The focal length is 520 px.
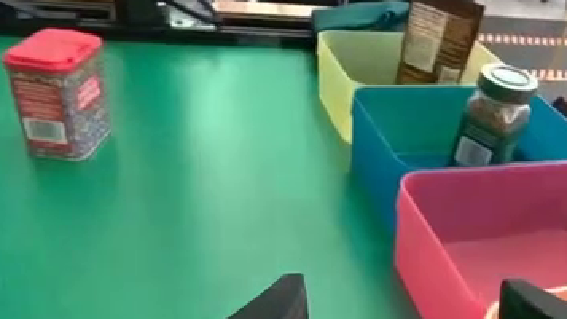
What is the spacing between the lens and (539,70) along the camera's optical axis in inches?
114.65

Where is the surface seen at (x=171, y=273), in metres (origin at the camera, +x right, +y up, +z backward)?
(-0.071, -0.074, -0.344)

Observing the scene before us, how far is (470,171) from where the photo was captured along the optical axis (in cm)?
34.7

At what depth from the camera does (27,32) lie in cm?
61.8

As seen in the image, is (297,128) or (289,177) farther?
(297,128)

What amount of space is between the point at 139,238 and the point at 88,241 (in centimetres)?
3.2

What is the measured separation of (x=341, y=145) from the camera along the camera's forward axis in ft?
1.602

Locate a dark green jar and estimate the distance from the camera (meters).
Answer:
(489, 114), 0.385 meters

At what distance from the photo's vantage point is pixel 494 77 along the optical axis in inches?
14.91

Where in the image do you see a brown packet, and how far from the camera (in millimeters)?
[437, 35], 514 millimeters

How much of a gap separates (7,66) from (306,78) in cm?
29.7

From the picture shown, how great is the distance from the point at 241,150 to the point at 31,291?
0.659 feet

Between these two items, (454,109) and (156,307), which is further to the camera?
(454,109)

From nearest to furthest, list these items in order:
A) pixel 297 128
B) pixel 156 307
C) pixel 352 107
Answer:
pixel 156 307 < pixel 352 107 < pixel 297 128

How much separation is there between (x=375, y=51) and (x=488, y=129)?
205mm

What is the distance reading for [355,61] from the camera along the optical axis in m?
0.563

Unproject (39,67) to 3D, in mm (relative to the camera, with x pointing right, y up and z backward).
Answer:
(-166, 62, -393)

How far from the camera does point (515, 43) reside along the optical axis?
3.228m

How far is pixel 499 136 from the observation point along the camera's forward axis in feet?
1.264
